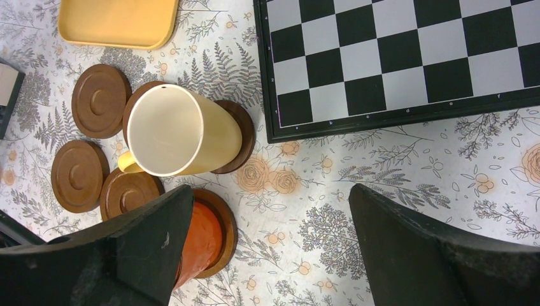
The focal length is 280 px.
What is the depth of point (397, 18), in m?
0.259
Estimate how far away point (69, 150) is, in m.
0.413
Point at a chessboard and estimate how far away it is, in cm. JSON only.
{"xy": [374, 64], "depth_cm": 26.5}
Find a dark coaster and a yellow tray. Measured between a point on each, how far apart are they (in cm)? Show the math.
Dark coaster: at (102, 92), depth ≈ 40.3 cm
Yellow tray: at (128, 23), depth ≈ 39.4 cm
Offset across the image ≈ 10.6 cm
Depth offset = 40.3 − 39.4 = 0.9 cm
Distance = √(offset across the image² + depth offset²) = √(10.6² + 0.9²) = 10.6 cm
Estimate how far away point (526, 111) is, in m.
0.241
